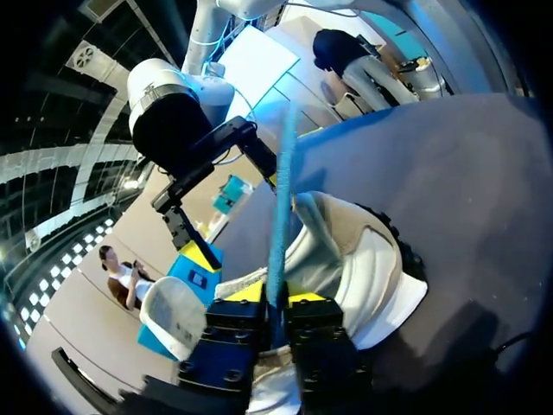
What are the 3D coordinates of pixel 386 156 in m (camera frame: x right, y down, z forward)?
(0.184, -0.090, 0.251)

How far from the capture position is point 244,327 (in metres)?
0.068

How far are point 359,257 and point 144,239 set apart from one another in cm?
263.0

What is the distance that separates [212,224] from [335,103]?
184.2cm

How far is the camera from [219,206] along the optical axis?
165.3 cm

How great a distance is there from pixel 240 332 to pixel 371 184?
0.850 feet

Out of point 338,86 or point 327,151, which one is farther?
point 338,86

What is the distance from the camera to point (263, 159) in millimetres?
168

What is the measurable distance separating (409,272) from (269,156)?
0.528ft

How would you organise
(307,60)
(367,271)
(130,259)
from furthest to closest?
(130,259)
(307,60)
(367,271)

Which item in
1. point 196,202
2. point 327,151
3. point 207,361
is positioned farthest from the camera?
point 196,202

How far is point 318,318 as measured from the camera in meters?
0.069

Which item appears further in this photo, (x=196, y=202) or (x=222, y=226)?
(x=196, y=202)

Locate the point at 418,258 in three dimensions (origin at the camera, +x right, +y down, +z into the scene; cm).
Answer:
(12.1, 3.9, 11.6)

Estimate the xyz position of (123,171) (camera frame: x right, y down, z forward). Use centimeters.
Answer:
(-573.4, -150.8, 501.0)

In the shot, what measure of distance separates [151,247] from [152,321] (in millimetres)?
2525

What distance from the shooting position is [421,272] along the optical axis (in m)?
0.113

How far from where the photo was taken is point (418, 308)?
0.320 feet

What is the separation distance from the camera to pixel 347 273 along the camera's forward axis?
0.084 metres

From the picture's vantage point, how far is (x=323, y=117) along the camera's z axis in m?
1.850

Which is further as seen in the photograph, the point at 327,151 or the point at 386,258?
the point at 327,151

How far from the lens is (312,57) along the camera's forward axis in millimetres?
1369

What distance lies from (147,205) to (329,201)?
2.811 metres
